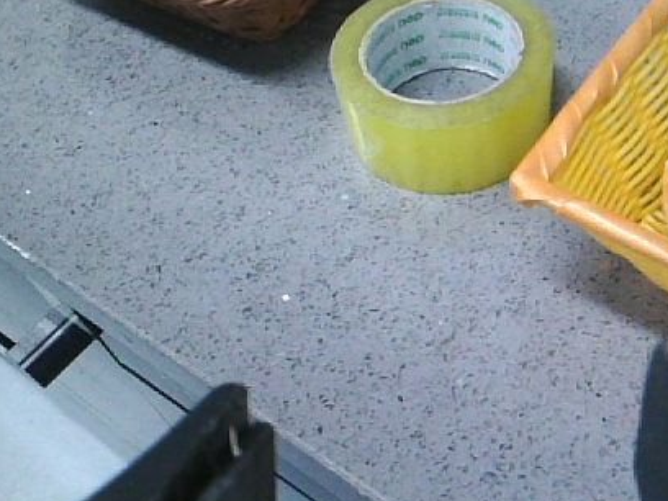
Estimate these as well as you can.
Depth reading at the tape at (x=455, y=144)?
Approx. 14.7 inches.
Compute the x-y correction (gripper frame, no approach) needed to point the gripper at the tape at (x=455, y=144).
Right 0.2 inches; down 1.2 inches.
